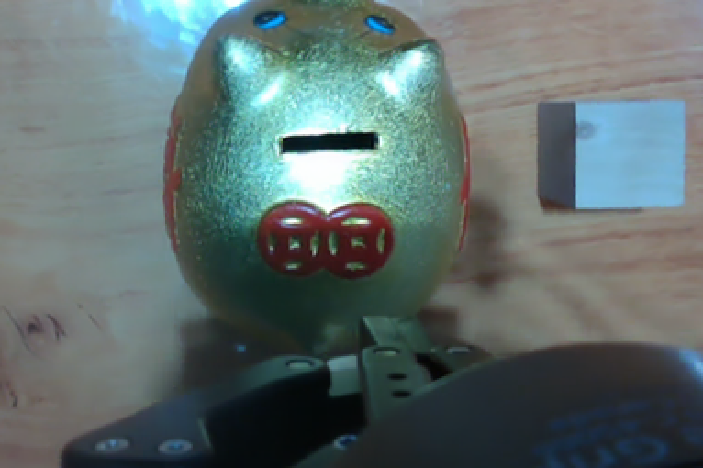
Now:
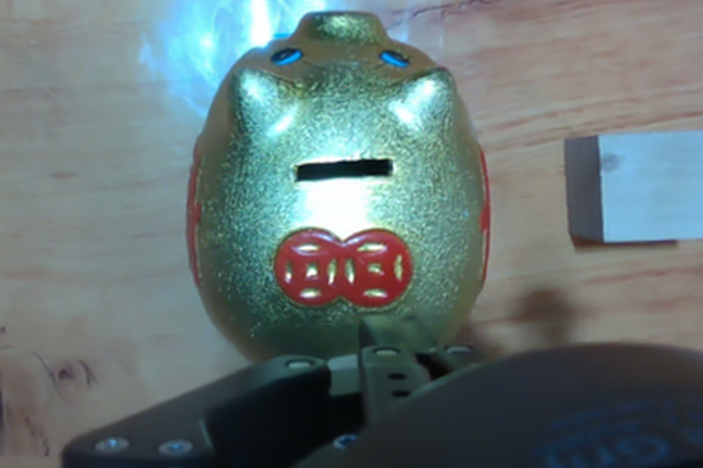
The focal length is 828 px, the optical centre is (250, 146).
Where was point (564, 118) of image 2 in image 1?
[539, 81]
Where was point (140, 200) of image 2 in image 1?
[111, 157]
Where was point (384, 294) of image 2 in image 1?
[365, 266]
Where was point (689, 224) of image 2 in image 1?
[658, 193]
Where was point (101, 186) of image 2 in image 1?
[71, 141]
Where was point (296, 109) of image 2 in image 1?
[282, 78]
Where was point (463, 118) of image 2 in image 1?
[448, 89]
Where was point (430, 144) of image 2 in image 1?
[416, 116]
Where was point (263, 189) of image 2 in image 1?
[247, 160]
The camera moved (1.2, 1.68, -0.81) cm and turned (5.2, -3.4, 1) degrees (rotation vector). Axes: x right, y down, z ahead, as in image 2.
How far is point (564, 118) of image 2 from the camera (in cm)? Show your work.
Match in image 1: (539, 81)
Lens distortion: small
With the camera's turn undone = (539, 81) rotated by (-5.2, 3.4, -1) degrees = (594, 150)
Parallax in y = 150 − 118 = 32 px
Pixels from centre = 150 − 146 = 4 px
Depth = (focal length × move down − pixels from centre × move ahead) / parallax = (828 × 1.68 − 4 × (-0.81)) / 32 = (1391.04 − (-3.24)) / 32 = 1394.28 / 32 = 43.6 cm
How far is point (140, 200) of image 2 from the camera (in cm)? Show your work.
Match in image 1: (111, 157)
Lens distortion: small
With the camera's turn undone = (111, 157) rotated by (-5.2, 3.4, -1) degrees = (161, 234)
Parallax in y = 234 − 200 = 34 px
Pixels from centre = 234 − 146 = 88 px
Depth = (focal length × move down − pixels from centre × move ahead) / parallax = (828 × 1.68 − 88 × (-0.81)) / 34 = (1391.04 − (-71.28)) / 34 = 1462.32 / 34 = 43.0 cm
